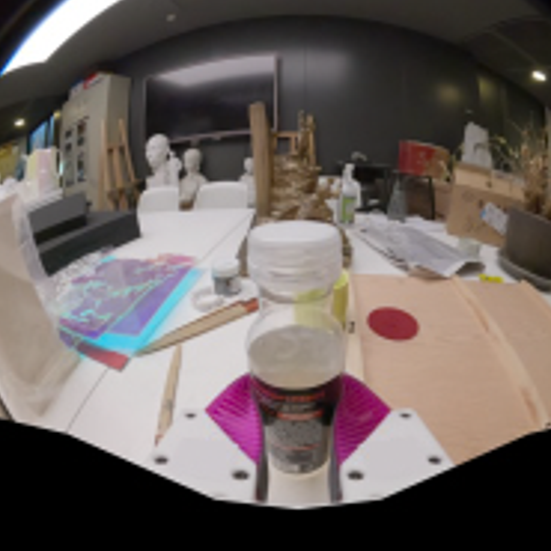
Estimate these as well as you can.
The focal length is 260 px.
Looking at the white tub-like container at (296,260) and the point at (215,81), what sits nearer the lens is the white tub-like container at (296,260).
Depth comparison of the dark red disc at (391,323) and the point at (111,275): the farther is the point at (111,275).
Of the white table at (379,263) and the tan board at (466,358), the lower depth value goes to the tan board.
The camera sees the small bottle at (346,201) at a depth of 84.2 centimeters.
